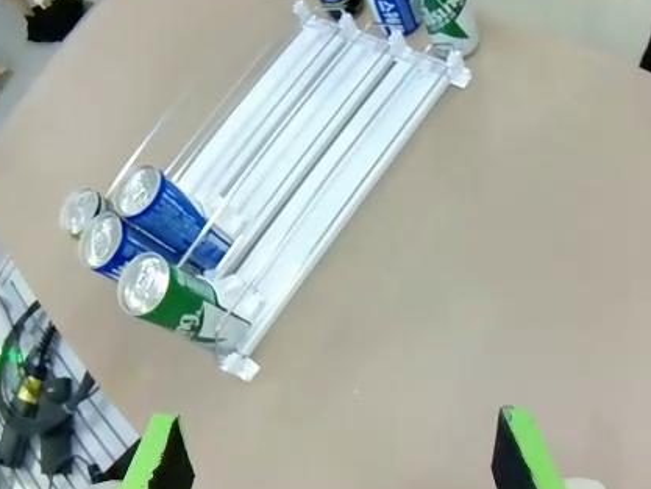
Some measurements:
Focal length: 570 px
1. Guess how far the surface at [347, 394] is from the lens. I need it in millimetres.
485 millimetres
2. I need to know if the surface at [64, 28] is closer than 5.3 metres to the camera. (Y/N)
Y
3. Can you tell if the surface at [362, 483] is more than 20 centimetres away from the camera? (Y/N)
Y
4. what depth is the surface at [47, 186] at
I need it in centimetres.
77.2 centimetres
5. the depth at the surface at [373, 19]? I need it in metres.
0.637 metres
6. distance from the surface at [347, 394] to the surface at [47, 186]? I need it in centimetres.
56.0 centimetres
